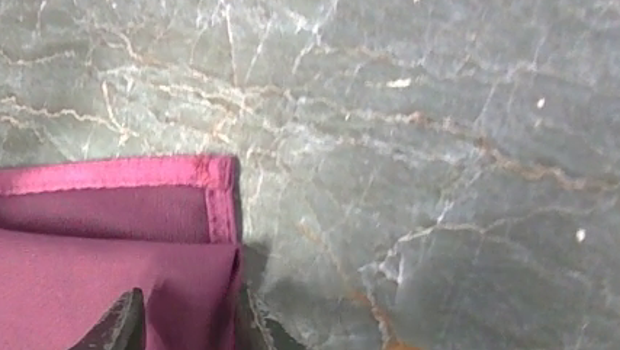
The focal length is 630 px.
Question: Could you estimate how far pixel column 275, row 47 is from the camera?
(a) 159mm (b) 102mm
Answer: a

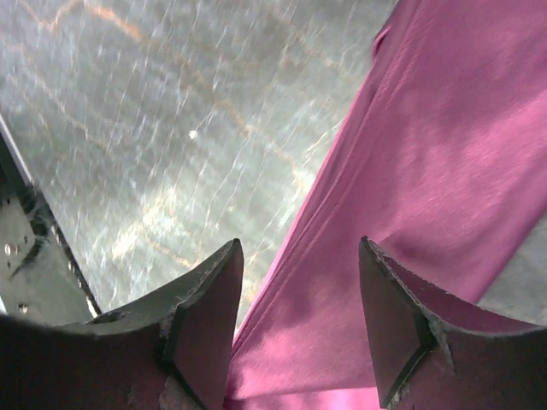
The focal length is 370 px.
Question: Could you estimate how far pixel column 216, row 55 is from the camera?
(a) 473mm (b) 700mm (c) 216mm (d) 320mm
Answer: c

